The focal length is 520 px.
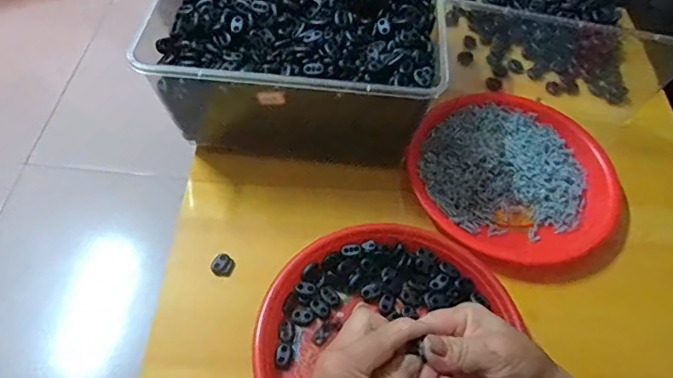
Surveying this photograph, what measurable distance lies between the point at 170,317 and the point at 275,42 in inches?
11.58

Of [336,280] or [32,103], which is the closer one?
[336,280]

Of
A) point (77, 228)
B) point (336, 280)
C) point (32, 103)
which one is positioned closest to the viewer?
point (336, 280)

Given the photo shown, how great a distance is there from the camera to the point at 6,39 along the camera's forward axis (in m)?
1.765

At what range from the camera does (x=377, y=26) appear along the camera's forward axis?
0.553 meters

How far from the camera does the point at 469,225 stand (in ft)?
1.804

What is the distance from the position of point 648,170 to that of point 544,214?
16.4 cm

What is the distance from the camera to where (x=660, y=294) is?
56.3cm

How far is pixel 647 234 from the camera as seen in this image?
579 mm

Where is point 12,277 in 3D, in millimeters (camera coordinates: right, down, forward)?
(-697, 189, 1112)

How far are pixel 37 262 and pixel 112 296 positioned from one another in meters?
0.189

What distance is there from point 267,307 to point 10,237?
0.937 meters

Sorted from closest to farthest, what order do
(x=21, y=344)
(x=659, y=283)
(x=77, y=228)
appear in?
(x=659, y=283)
(x=21, y=344)
(x=77, y=228)

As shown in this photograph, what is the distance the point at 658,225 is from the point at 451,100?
0.900 ft

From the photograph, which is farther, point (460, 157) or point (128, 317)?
point (128, 317)

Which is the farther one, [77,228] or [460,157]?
[77,228]

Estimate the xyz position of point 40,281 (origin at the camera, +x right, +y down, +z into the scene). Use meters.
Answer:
(-0.652, 0.203, 1.139)

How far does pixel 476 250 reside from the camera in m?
0.516

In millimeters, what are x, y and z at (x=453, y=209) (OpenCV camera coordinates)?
(126, 21, 555)

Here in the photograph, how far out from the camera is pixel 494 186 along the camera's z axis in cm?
57.4

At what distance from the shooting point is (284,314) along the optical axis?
0.481 metres

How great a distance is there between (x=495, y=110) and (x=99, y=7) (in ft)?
5.210

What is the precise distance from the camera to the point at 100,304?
1120 mm
